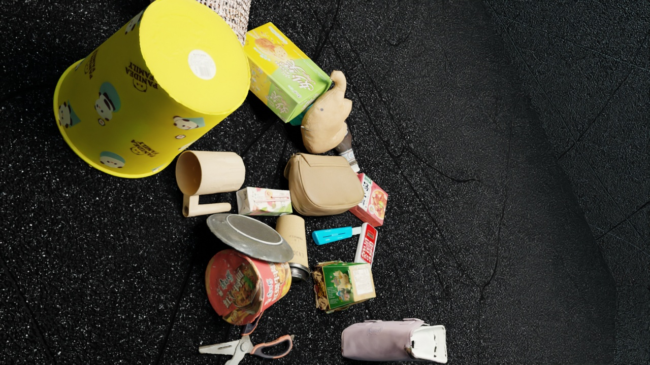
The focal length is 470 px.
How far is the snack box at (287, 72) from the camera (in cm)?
106.0
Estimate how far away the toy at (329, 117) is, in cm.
109.6
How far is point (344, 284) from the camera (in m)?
1.01
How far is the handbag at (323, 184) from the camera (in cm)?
110.5
